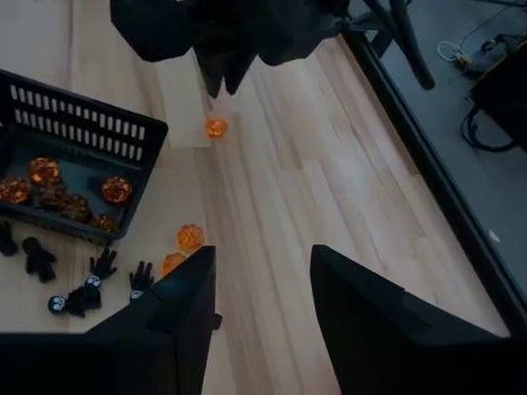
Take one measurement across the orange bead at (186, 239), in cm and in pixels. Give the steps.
Real size ≈ 2.4 cm
Edge pixels: (177, 244), (202, 231)
Apparent size = √((202 - 177)² + (244 - 231)²) = 28 px
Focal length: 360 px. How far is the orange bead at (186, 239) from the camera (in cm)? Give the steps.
Depth = focal length × real size / apparent size = 360 × 2.4 / 28 = 30.9 cm
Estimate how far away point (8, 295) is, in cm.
24.6
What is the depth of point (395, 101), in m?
0.46
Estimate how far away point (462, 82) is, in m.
2.23
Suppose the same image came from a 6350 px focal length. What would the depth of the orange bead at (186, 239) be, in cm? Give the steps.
Depth = focal length × real size / apparent size = 6350 × 2.4 / 28 = 544.3 cm
